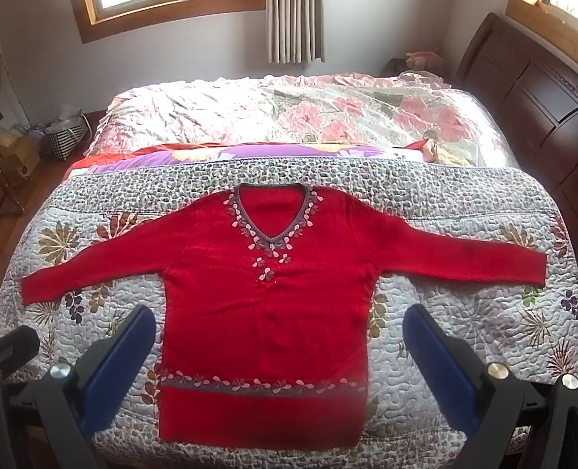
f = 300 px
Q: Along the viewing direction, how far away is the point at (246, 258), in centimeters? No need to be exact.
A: 63
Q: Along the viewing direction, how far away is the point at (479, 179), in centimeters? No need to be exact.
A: 67
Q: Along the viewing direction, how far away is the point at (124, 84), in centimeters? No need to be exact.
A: 187
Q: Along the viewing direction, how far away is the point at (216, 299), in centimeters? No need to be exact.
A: 58
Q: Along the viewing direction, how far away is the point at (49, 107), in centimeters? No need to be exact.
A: 185
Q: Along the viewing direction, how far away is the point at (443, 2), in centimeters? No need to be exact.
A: 140
